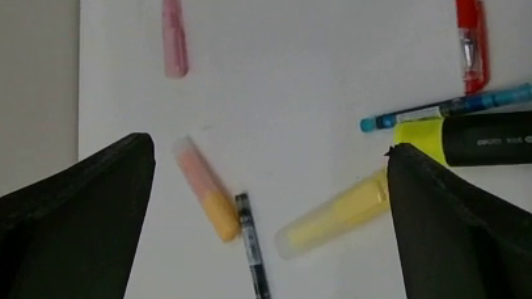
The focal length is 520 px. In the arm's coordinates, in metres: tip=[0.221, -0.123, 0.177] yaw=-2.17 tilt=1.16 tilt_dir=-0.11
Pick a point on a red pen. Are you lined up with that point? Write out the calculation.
Red pen: at (469, 5)
Going straight down, the gripper lands at: (511, 142)
Error right in the picture ≈ -0.025 m
Error up in the picture ≈ 0.074 m
Picture right, in the arm's axes = (cos(yaw), sin(yaw)) = (cos(-2.17), sin(-2.17)) = (-0.564, -0.826)
Picture up, in the arm's axes = (-sin(yaw), cos(yaw)) = (0.826, -0.564)
Move = error right * picture right + error up * picture up = -0.025 * (-0.564, -0.826) + 0.074 * (0.826, -0.564) = (0.075, -0.021) m
Goal = tip + move = (0.221, -0.123) + (0.075, -0.021) = (0.296, -0.144) m
Distance to move = sqrt(0.075^2 + (-0.021)^2) = 0.078 m
Lined up (within 0.02 m)? 0.078 >= 0.02, so no
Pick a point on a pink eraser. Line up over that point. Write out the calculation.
Pink eraser: at (176, 60)
Going straight down, the gripper lands at: (511, 142)
Error right in the picture ≈ -0.330 m
Error up in the picture ≈ 0.070 m
Picture right, in the arm's axes = (cos(yaw), sin(yaw)) = (cos(-2.17), sin(-2.17)) = (-0.564, -0.826)
Picture up, in the arm's axes = (-sin(yaw), cos(yaw)) = (0.826, -0.564)
Move = error right * picture right + error up * picture up = -0.330 * (-0.564, -0.826) + 0.070 * (0.826, -0.564) = (0.244, 0.233) m
Goal = tip + move = (0.221, -0.123) + (0.244, 0.233) = (0.465, 0.110) m
Distance to move = sqrt(0.244^2 + 0.233^2) = 0.337 m
Already lined up (within 0.02 m)? 0.337 >= 0.02, so no
